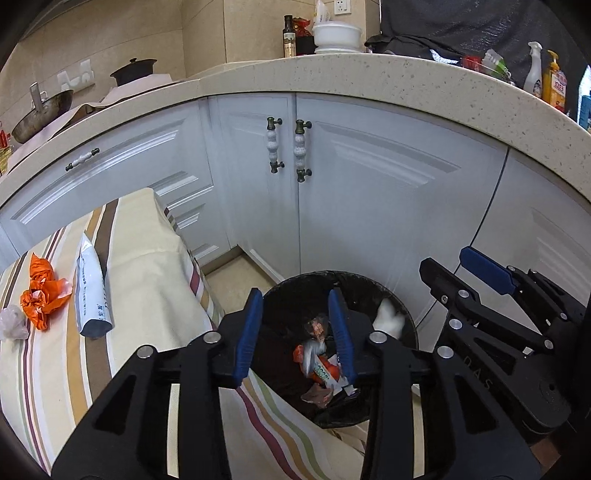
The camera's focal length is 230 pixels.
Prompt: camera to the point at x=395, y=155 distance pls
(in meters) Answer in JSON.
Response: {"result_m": 0.267}

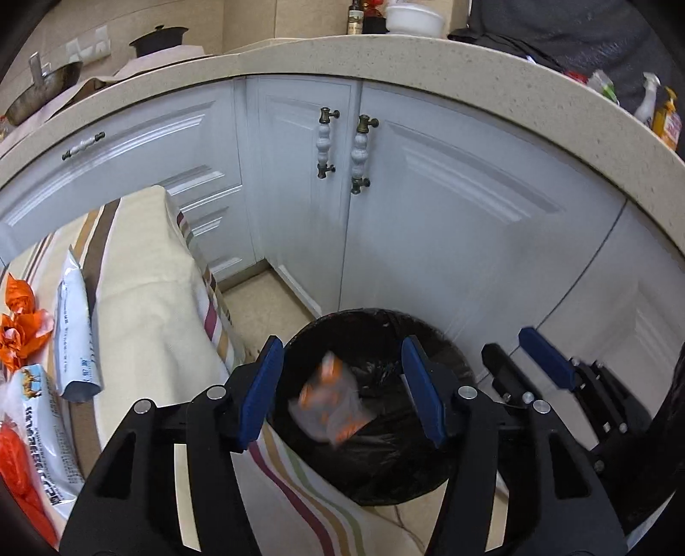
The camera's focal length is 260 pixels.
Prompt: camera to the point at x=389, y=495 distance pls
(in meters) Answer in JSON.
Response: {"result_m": 0.205}

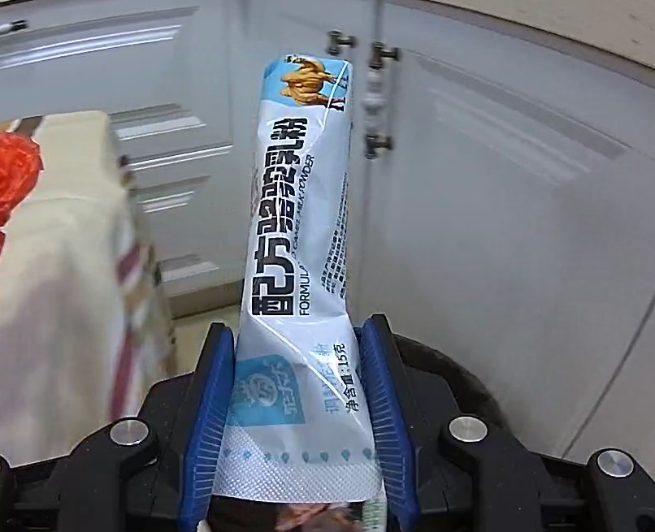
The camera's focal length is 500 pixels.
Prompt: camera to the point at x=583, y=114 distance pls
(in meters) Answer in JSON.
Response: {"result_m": 0.272}

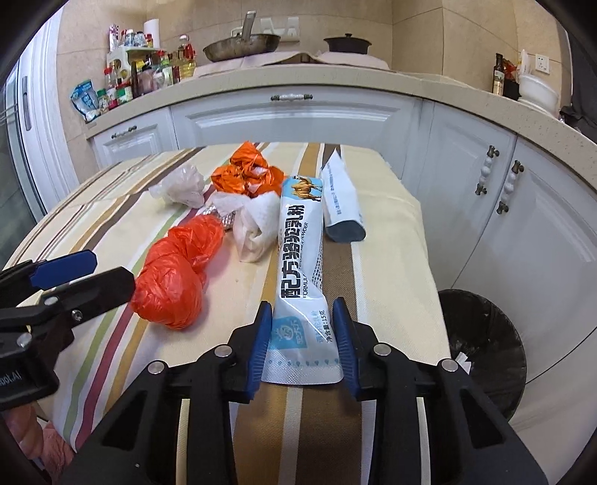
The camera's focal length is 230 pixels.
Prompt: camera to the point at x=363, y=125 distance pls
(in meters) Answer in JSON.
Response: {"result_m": 0.602}

